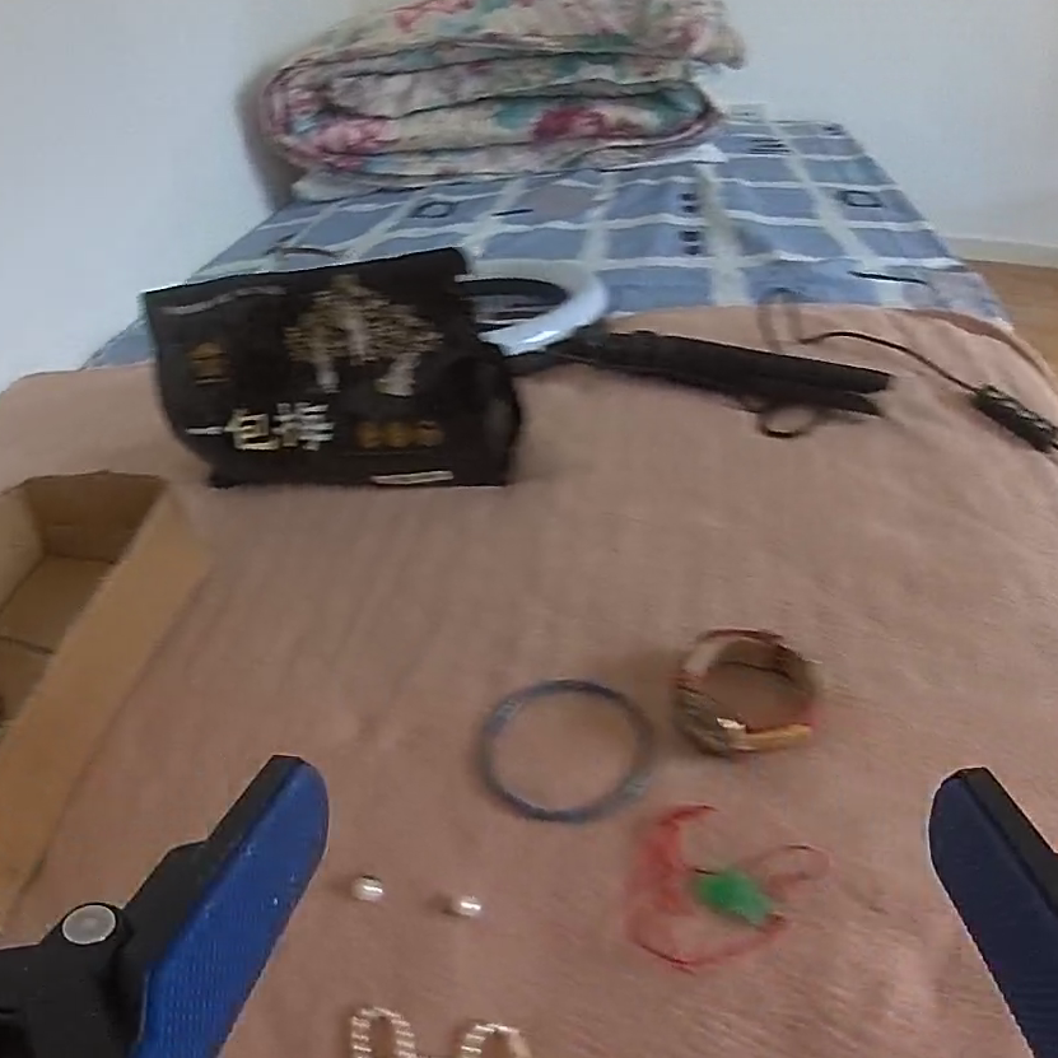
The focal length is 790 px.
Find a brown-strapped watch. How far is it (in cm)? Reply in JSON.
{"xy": [703, 717], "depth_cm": 30.9}
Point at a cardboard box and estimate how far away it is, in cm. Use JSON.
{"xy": [59, 591], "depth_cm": 40.8}
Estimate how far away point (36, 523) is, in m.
0.424
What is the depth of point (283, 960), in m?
0.245
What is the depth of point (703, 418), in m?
0.509
